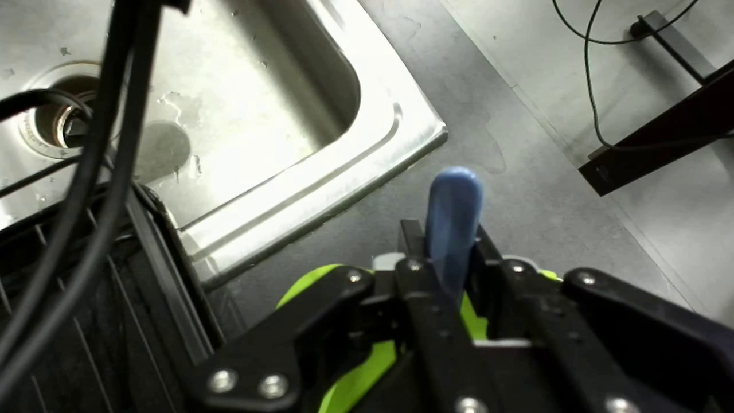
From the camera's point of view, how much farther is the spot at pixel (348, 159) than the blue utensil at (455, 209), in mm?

150

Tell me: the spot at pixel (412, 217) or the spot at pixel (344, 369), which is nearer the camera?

spot at pixel (344, 369)

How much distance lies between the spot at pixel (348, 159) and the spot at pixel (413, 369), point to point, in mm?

221

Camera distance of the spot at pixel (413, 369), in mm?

86

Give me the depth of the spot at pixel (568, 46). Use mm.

1401

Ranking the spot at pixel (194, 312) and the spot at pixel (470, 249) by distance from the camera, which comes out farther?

spot at pixel (194, 312)

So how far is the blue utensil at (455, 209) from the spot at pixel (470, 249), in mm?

17

